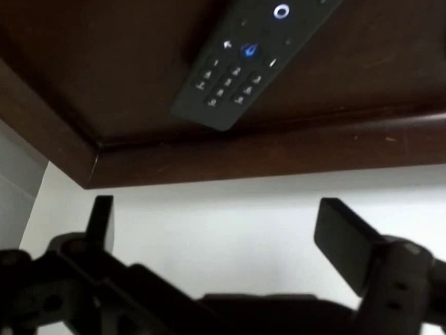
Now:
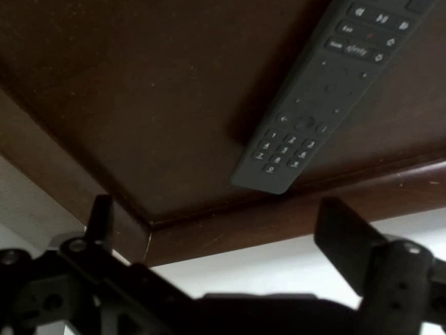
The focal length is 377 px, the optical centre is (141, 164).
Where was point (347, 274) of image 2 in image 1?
on the gripper
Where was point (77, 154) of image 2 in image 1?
[10, 58]
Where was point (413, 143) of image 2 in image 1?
[380, 92]
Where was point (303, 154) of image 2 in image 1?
[248, 89]
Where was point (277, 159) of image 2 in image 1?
[220, 92]
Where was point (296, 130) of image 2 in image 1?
[241, 59]
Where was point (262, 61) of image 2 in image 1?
out of view
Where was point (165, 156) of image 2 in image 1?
[107, 73]
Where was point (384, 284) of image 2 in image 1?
on the gripper
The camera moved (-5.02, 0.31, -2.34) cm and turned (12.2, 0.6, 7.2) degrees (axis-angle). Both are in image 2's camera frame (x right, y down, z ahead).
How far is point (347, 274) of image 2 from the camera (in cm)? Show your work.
Same point in image 1: it moves with the camera, so can't triangulate
Depth by eye ≈ 13.5 cm
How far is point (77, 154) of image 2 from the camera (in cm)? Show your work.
Same point in image 1: (10, 58)
Lens distortion: small
With the camera's turn undone = (10, 58) rotated by (-12.2, -0.6, -7.2) degrees = (3, 157)
Shift in x = 3 − 77 = -74 px
Pixels from centre = 3 − 141 = -138 px
Depth = (focal length × move right − pixels from centre × move ahead) ÷ shift = (377 × (-5.02) − (-138) × (-2.34)) ÷ (-74) = (-1892.54 − 322.92) ÷ (-74) = -2215.46 ÷ (-74) = 29.9 cm
